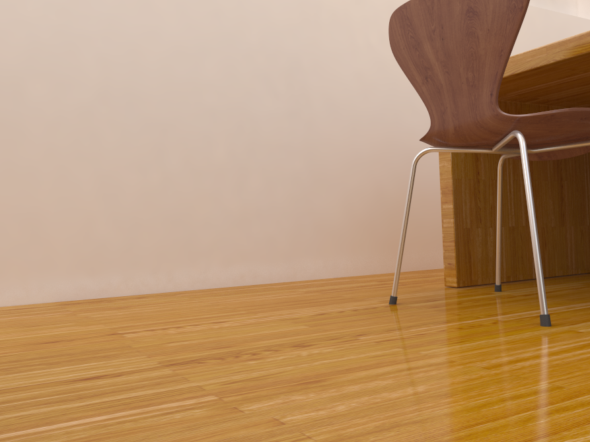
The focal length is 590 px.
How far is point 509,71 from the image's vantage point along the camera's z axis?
1.51 meters

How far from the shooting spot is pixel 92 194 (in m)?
1.74

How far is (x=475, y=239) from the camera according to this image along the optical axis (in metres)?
1.73

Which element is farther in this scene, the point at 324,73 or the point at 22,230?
the point at 324,73

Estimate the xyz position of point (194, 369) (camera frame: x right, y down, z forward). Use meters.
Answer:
(-0.14, 0.20, 0.79)

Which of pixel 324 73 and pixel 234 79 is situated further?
pixel 324 73

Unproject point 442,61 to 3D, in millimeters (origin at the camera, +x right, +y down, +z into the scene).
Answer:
(314, -340, 1248)

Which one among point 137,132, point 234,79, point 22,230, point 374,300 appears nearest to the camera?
point 374,300

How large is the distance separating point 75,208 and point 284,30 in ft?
3.18

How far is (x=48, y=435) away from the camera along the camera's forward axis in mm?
547

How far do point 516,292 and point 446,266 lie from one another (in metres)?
0.23

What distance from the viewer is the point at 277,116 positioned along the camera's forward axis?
6.79 feet

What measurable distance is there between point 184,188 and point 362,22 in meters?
0.99

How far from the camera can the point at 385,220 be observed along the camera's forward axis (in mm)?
2305

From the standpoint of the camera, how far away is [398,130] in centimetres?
235

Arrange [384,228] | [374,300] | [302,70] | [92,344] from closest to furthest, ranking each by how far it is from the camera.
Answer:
[92,344]
[374,300]
[302,70]
[384,228]

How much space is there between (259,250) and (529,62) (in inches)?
40.4

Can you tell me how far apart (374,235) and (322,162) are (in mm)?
361

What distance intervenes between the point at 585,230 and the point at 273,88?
1.17 m

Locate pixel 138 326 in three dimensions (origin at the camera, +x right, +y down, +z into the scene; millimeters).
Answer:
(-318, 214, 1185)

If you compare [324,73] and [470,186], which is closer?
[470,186]

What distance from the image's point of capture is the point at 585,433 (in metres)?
0.51

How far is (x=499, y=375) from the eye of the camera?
72 cm
